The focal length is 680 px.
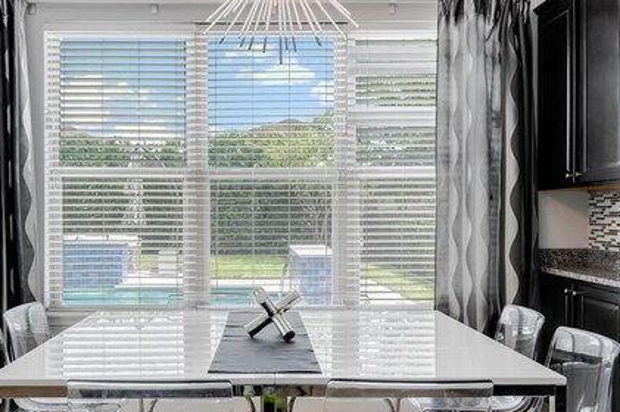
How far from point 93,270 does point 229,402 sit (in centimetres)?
256

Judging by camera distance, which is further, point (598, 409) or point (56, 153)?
point (56, 153)

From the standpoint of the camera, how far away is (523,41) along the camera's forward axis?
4072mm

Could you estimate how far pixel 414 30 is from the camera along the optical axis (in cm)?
421

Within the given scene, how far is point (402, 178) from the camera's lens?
424 centimetres

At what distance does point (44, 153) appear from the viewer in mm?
4029

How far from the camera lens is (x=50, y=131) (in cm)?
406

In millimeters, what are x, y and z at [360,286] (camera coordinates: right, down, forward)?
(305, 495, 4218)

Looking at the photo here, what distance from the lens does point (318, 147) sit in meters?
4.18

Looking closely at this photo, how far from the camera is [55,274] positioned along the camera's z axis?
4075mm

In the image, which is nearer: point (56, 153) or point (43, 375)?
point (43, 375)

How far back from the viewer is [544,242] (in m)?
4.28

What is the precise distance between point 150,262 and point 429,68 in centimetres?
208

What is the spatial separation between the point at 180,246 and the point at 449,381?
257 centimetres

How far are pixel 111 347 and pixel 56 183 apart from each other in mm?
1976

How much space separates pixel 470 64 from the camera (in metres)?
4.03

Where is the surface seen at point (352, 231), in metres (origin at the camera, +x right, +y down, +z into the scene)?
(0.26, 0.16, 4.20)

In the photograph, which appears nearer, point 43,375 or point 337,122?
point 43,375

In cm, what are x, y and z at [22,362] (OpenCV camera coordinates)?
(-94, 51, 215)

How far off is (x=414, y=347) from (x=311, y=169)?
74.1 inches

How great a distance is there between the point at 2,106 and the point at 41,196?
0.58 metres
